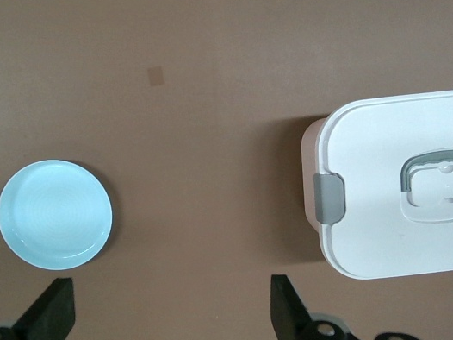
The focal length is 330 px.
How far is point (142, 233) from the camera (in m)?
0.572
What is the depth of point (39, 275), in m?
0.575
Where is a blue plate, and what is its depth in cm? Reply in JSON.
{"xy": [56, 214], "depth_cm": 56.1}
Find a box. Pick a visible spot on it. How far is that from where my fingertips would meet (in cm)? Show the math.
Where the fingertips would meet: at (174, 282), depth ≈ 16.4 cm
Box: at (391, 188), depth ≈ 42.0 cm
Forward = object depth − fingertip depth = 42.0 − 16.4 = 25.6 cm
Right of the fingertips ≈ 25.8 cm
Down from the fingertips ≈ -2.2 cm
Distance = √(forward² + right² + down²) = √(25.6² + 25.8² + (-2.2)²) = 36.4 cm
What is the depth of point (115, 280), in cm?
58.0
